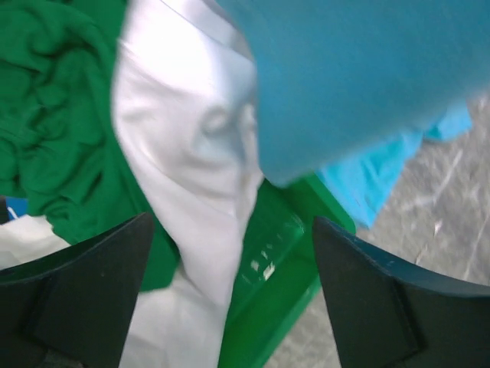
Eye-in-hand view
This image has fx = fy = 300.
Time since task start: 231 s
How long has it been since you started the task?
231 seconds
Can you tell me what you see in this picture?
Two dark gripper fingers are over a green plastic container, with green, white and blue fabric in and around it and a grey mottled surface on the right.
Of the white cloth at column 191, row 153 and the spot at column 54, row 139, which is nearer to your fingertips? Return JSON.
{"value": "white cloth"}
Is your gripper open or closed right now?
Open
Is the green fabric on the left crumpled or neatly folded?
Crumpled
